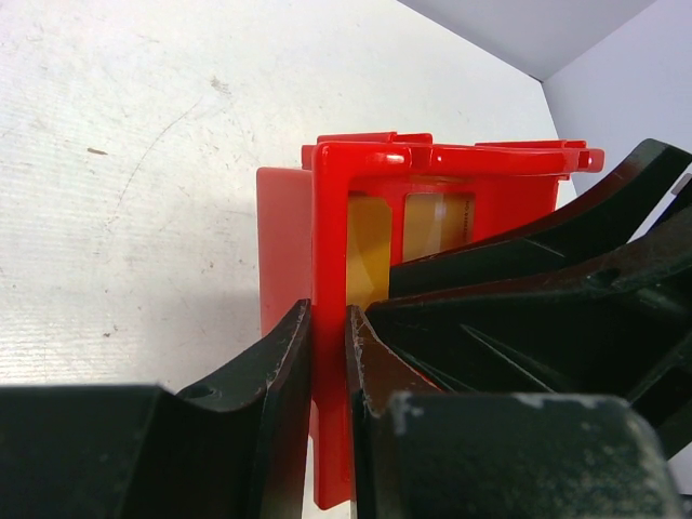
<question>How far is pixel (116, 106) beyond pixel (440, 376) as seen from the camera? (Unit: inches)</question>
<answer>around 6.8 inches</answer>
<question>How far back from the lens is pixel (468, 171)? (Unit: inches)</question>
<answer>around 5.4 inches</answer>
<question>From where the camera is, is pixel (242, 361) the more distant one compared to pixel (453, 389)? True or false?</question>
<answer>false</answer>
